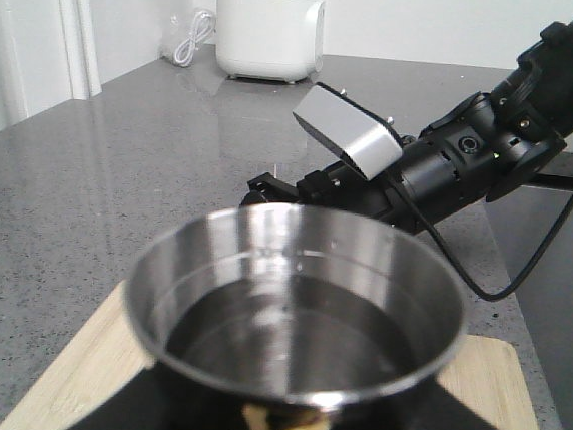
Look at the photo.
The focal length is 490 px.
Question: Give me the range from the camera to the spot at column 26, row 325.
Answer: 34.8 centimeters, roughly.

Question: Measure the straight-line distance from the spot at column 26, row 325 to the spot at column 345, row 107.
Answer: Around 26.6 centimeters, point to point.

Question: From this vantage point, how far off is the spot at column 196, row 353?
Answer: About 11.5 centimeters from the camera.

